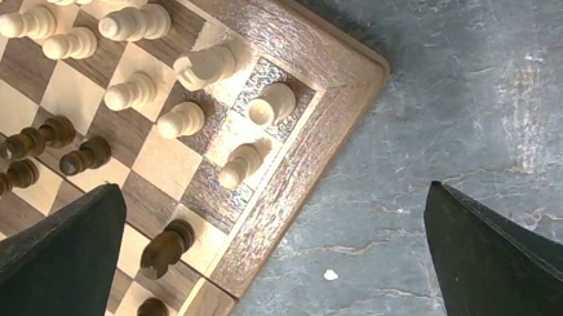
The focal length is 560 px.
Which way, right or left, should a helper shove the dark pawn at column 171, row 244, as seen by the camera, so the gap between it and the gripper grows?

left

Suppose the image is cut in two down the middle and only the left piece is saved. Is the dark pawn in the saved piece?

yes

